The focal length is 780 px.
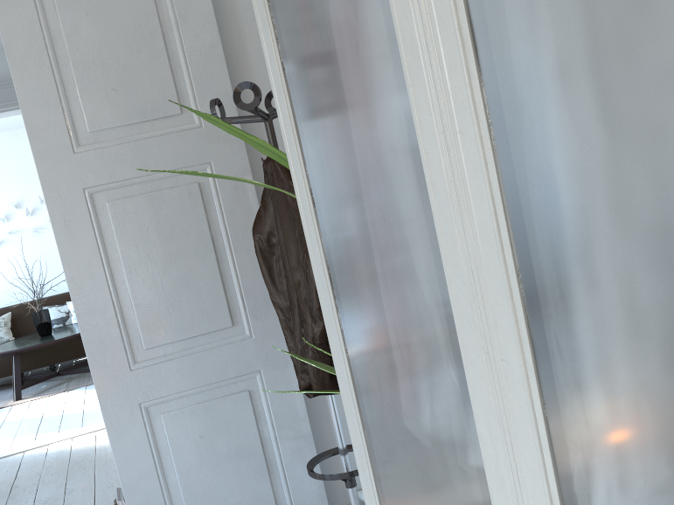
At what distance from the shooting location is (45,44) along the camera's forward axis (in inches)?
94.4

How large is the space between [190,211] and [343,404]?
1.58 m

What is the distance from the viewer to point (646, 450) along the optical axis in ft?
8.23

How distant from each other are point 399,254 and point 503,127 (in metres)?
0.66

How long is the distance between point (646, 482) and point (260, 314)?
1.35m

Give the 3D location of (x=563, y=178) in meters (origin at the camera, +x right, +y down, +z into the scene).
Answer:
(0.80, -0.26, 2.83)

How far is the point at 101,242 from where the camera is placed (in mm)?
2455

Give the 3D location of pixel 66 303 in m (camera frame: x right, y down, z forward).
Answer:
(-3.10, 0.58, 8.70)

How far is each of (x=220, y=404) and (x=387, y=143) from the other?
135cm

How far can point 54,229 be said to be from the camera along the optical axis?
241 centimetres

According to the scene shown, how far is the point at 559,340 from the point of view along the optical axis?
2795 millimetres

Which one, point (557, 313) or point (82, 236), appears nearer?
point (82, 236)

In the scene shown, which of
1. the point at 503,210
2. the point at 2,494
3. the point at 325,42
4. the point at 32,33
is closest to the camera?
the point at 503,210

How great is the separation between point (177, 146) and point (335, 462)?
1250 millimetres

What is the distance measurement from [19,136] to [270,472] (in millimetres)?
7513

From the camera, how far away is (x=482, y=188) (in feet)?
1.86

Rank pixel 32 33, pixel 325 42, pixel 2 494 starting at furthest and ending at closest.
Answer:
pixel 2 494
pixel 325 42
pixel 32 33

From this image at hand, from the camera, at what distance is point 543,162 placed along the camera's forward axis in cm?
290

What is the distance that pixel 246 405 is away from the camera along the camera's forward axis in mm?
2599

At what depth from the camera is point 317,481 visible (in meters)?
2.68

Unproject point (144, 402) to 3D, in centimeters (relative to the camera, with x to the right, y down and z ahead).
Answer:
(-63, 49, 250)
